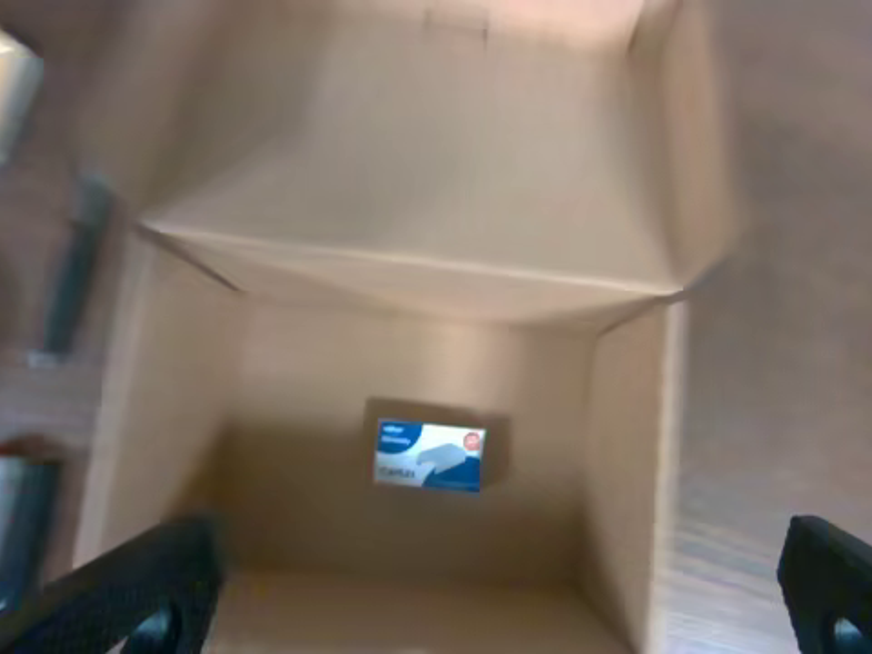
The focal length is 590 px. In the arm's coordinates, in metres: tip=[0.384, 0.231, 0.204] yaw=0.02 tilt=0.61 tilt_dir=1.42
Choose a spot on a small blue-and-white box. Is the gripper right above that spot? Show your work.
Small blue-and-white box: at (431, 453)
Going straight down, the gripper lands at: (455, 462)
Offset right in the picture ≈ -0.012 m
Offset up in the picture ≈ 0.004 m
Picture right, in the arm's axes = (cos(yaw), sin(yaw)) = (cos(0.02), sin(0.02)) = (1.000, 0.020)
Picture up, in the arm's axes = (-sin(yaw), cos(yaw)) = (-0.020, 1.000)
Move = offset right · picture right + offset up · picture up = -0.012 · (1.000, 0.020) + 0.004 · (-0.020, 1.000) = (-0.012, 0.004) m
New position = tip + move = (0.384, 0.231) + (-0.012, 0.004) = (0.372, 0.235) m
Distance to move = √((-0.012)² + 0.004²) = 0.013 m
Lined up (within 0.02 m)? 0.013 < 0.02, so yes
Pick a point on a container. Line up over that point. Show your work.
Container: at (418, 217)
Going straight down, the gripper lands at: (455, 462)
Offset right in the picture ≈ -0.019 m
Offset up in the picture ≈ 0.097 m
Picture right, in the arm's axes = (cos(yaw), sin(yaw)) = (cos(0.02), sin(0.02)) = (1.000, 0.020)
Picture up, in the arm's axes = (-sin(yaw), cos(yaw)) = (-0.020, 1.000)
Move = offset right · picture right + offset up · picture up = -0.019 · (1.000, 0.020) + 0.097 · (-0.020, 1.000) = (-0.021, 0.097) m
New position = tip + move = (0.384, 0.231) + (-0.021, 0.097) = (0.363, 0.328) m
Distance to move = √((-0.021)² + 0.097²) = 0.099 m
Lined up before moving (within 0.02 m)? 0.099 ≥ 0.02, so no
